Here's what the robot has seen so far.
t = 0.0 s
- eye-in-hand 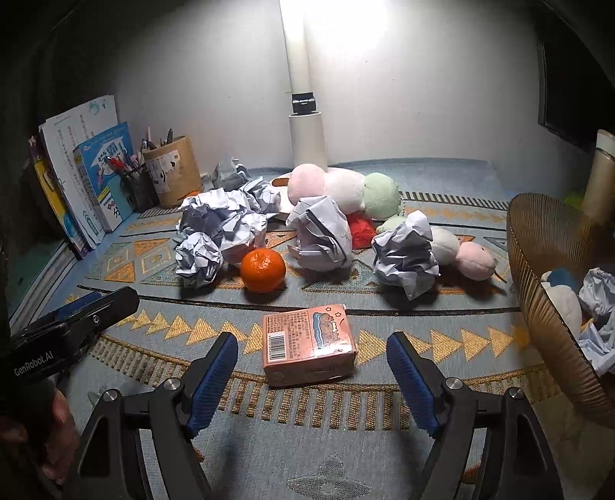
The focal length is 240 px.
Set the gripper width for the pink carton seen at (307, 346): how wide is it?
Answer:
About 5.6 cm
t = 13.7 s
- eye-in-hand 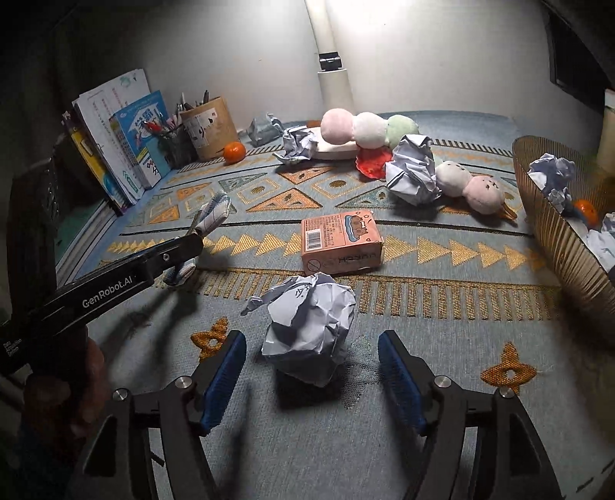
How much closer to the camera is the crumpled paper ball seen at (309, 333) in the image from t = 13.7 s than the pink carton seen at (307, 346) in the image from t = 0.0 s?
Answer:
3.8 cm
